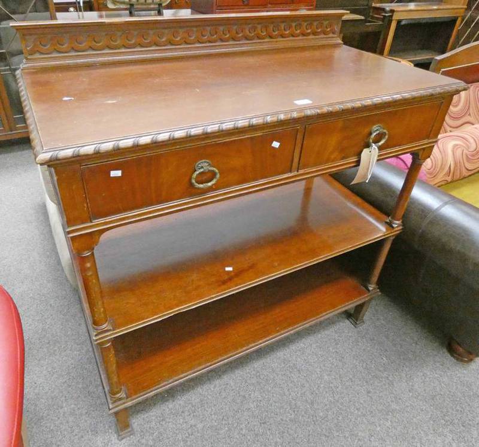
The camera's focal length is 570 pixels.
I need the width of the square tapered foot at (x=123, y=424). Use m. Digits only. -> 0.04
